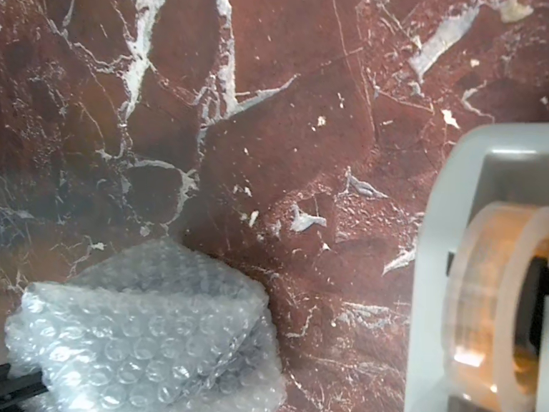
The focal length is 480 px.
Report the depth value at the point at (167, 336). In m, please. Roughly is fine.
0.25m
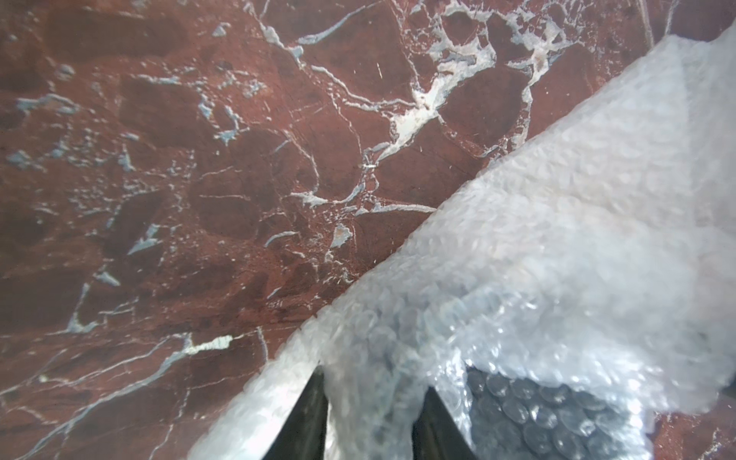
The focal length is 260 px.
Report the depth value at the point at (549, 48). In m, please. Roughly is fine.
0.19m
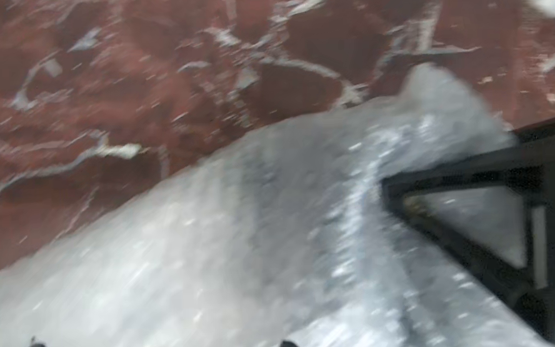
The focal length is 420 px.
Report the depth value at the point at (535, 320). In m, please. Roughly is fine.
0.18m
